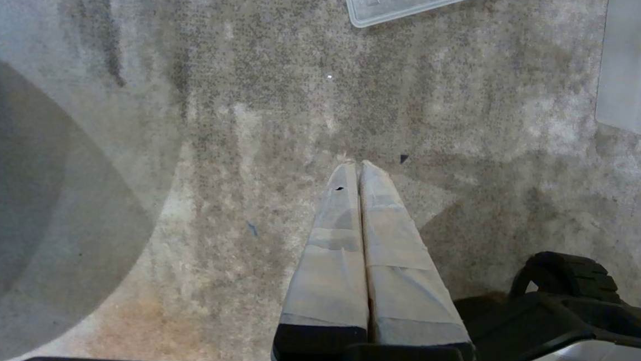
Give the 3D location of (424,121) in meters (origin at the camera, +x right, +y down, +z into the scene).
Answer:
(0.147, -0.083, 0.506)

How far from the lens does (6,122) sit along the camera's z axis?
53.3cm

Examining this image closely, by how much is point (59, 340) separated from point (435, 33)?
0.78 m

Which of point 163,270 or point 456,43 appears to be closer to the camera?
point 456,43

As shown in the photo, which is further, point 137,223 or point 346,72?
point 137,223

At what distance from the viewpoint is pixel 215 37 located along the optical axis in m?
0.49

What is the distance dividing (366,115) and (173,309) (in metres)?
0.44

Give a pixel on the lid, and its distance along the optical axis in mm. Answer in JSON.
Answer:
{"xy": [389, 3], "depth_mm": 474}

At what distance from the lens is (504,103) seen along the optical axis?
49.6cm

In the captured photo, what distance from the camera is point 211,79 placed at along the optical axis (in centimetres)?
50.6

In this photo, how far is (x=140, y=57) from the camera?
1.653 feet

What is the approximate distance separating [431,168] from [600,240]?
11.33 inches

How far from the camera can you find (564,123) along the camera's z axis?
49.8 centimetres

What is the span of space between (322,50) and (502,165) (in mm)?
305

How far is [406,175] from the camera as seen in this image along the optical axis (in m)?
0.52

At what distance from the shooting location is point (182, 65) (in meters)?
0.50

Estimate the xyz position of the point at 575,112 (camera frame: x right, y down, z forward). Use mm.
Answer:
(358, -96, 495)
